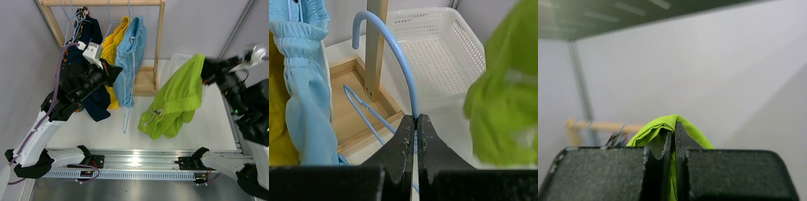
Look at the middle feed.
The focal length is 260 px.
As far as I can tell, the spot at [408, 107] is 734 millimetres from the camera.
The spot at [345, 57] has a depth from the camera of 809 millimetres.
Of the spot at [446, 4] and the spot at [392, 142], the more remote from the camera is the spot at [446, 4].
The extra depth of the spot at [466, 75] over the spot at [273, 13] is 504 millimetres.
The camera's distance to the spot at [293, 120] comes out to 290 millimetres.
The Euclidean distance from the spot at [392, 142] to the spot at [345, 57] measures 740 millimetres.
